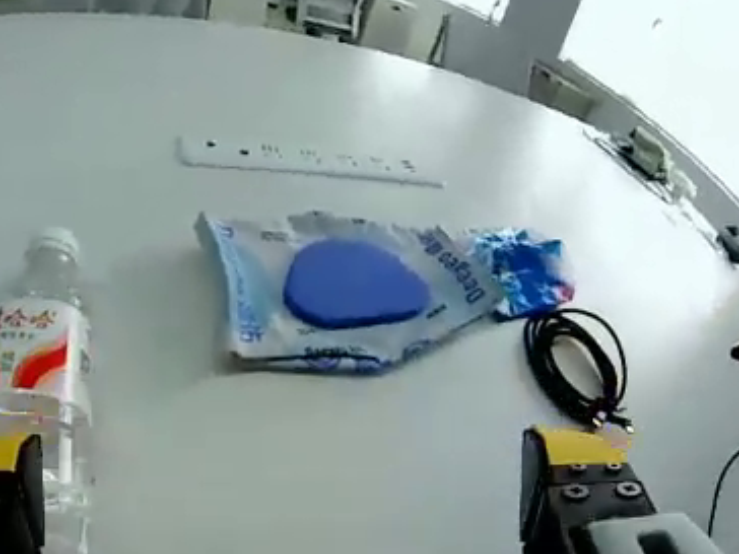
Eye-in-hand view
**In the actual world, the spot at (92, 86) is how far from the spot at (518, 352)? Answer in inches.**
approx 20.9 in

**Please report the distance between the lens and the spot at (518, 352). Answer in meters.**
About 0.330 m.

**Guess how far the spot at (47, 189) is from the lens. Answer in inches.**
10.1 in or so.

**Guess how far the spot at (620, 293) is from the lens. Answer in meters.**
It's 0.490 m away.

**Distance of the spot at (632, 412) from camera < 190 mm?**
No.

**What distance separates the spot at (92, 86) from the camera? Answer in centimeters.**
Estimated at 39.1 cm.

